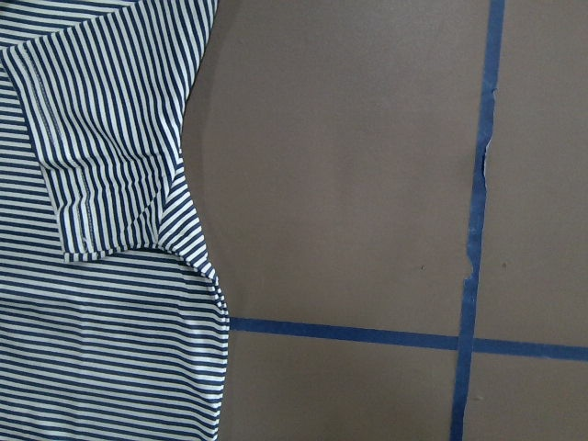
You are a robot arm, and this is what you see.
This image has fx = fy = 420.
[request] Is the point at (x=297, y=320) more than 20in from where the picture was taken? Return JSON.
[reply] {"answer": false}
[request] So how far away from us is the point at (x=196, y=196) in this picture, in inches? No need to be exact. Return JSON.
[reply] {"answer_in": 12}
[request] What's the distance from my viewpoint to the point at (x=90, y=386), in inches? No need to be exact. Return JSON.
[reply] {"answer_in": 12}
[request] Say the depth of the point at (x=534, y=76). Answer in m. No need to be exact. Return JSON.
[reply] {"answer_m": 0.29}
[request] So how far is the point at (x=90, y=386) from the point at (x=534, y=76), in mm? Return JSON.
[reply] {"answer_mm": 384}
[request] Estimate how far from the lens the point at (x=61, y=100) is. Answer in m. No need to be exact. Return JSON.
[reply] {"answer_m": 0.31}
